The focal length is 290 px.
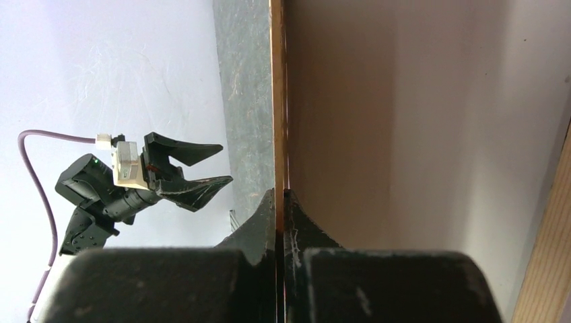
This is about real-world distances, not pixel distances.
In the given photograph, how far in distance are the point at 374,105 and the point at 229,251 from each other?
213mm

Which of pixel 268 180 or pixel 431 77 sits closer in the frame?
pixel 431 77

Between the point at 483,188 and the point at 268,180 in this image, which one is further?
the point at 268,180

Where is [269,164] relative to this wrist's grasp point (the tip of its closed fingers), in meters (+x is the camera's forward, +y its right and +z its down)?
(0.363, -0.024, -0.013)

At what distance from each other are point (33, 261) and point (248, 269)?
106.8cm

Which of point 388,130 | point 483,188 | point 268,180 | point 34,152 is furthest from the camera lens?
point 34,152

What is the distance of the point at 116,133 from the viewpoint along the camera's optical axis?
2.707 ft

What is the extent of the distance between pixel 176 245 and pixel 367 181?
867 millimetres

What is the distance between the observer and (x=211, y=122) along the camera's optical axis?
91.9 cm

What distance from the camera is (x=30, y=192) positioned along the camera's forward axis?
776 millimetres

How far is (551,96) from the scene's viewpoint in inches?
4.96

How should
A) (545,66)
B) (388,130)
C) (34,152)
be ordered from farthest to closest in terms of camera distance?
(34,152)
(388,130)
(545,66)

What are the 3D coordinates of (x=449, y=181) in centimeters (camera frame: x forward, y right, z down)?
(17.8, 10.2, 1.2)

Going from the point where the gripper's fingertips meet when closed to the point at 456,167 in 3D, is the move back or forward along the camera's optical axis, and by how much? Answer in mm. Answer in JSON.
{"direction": "forward", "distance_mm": 24}

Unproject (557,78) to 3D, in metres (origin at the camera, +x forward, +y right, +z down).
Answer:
(0.124, 0.117, -0.036)

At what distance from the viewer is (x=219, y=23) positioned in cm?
73.2

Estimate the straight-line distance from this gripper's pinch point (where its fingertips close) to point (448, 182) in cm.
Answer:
10.8

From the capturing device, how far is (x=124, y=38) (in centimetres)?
78.9

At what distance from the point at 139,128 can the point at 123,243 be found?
36.0 centimetres

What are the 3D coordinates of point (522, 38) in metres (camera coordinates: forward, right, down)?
(0.133, 0.110, -0.057)

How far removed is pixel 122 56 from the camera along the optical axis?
2.606ft

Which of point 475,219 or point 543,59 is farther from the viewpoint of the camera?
point 475,219

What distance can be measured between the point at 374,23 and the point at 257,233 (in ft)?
0.627

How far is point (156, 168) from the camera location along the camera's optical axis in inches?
17.49

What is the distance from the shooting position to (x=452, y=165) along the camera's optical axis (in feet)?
0.574

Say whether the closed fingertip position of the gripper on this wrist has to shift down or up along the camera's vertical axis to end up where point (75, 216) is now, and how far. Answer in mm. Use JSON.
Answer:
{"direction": "down", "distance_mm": 69}
